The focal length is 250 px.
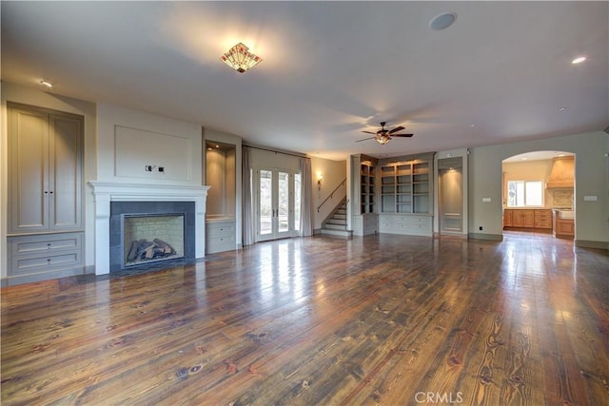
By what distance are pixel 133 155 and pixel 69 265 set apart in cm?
219

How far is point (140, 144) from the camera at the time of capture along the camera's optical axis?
4.96m

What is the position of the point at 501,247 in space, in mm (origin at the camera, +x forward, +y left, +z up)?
(6770, -5265, -1192)

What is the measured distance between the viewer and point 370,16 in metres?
2.39

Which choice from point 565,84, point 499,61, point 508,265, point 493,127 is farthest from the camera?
point 493,127

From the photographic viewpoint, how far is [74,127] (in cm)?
441

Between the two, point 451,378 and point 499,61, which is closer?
point 451,378

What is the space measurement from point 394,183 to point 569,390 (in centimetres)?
890

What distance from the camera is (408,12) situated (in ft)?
7.68

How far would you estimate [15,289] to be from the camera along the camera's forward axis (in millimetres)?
3717

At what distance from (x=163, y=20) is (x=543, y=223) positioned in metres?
14.1

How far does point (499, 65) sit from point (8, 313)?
6.64 metres

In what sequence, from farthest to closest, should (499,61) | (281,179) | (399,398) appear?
(281,179), (499,61), (399,398)

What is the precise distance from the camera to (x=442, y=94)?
412 cm

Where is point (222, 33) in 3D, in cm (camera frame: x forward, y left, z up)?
(263, 85, 176)

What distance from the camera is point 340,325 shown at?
2602mm

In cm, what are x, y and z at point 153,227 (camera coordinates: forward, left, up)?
(552, 328, -54)

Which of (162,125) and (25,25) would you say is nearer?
(25,25)

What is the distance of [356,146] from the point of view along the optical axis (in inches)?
318

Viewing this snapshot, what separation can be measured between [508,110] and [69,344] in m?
7.20

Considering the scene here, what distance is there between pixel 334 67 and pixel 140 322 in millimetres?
3751

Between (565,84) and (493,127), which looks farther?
(493,127)

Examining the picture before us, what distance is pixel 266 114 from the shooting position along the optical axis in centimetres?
506
